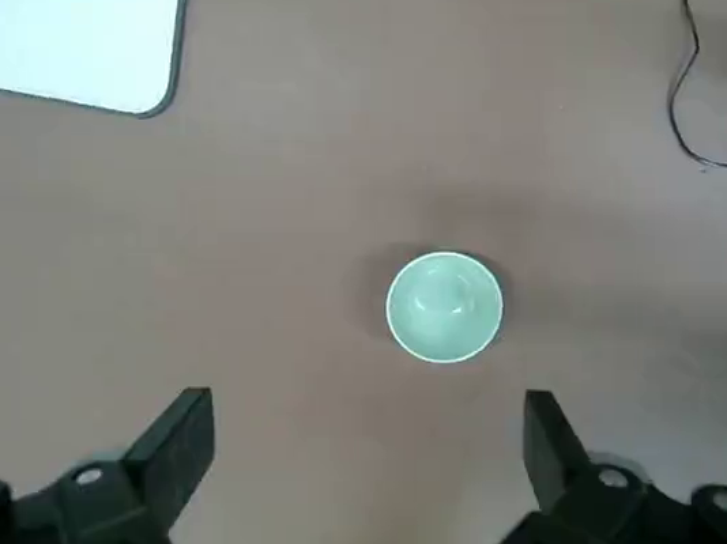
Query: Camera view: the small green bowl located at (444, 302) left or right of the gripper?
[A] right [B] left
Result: [A]
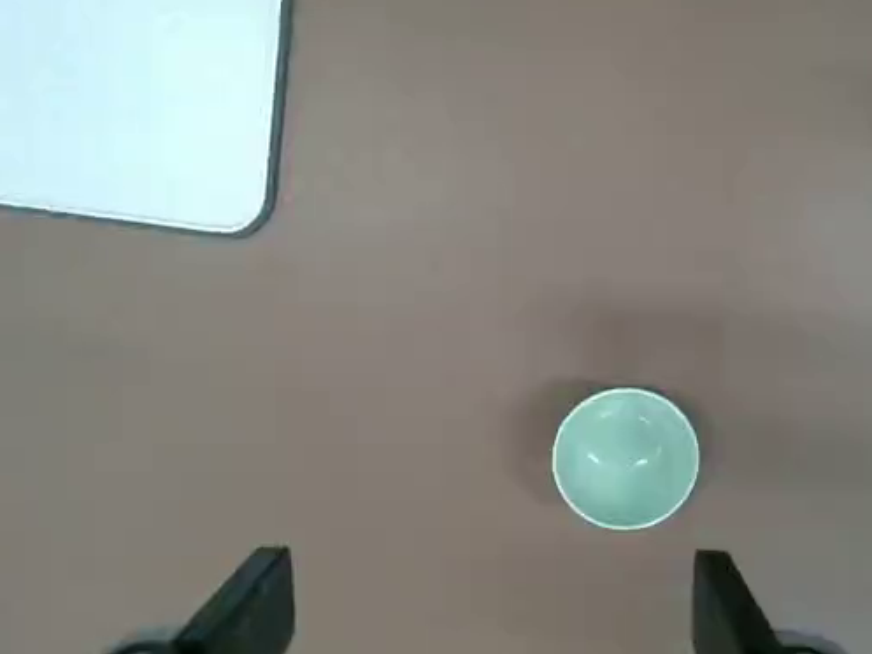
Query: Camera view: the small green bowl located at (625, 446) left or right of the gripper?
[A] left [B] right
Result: [B]
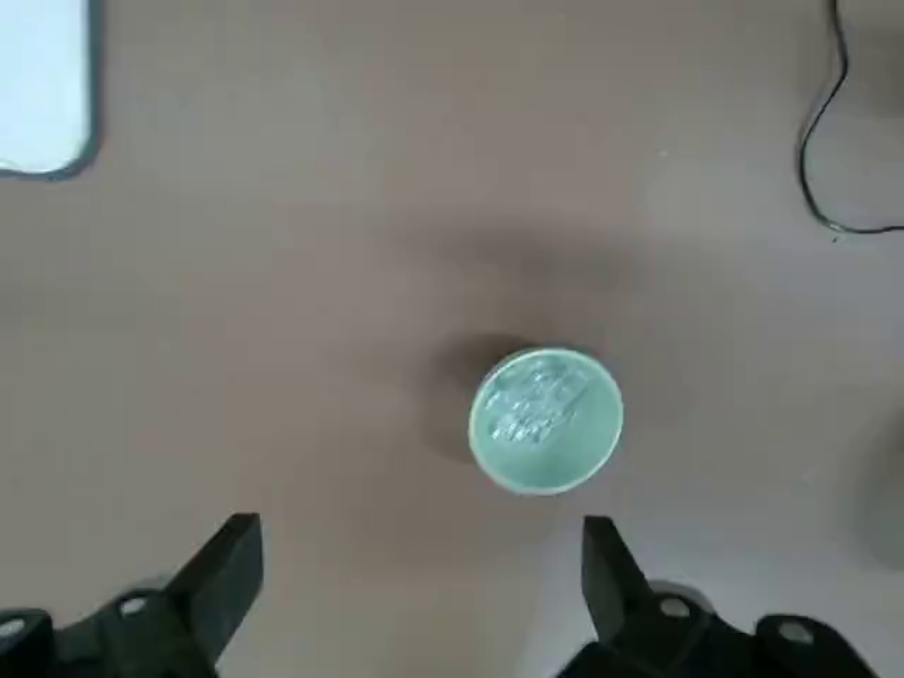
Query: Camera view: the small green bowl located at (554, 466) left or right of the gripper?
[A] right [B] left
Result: [A]
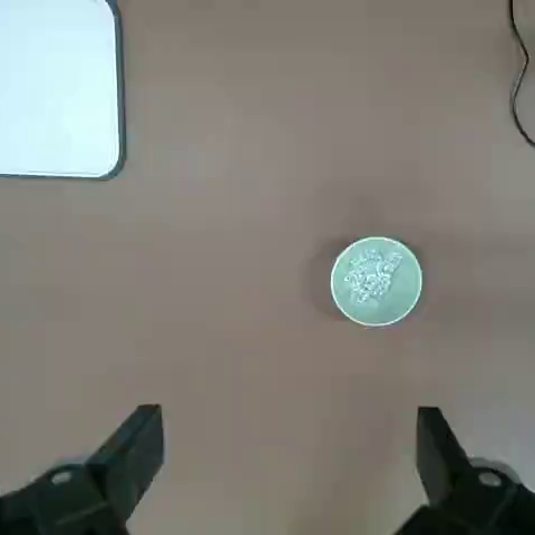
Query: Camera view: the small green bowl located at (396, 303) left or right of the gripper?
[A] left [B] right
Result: [B]
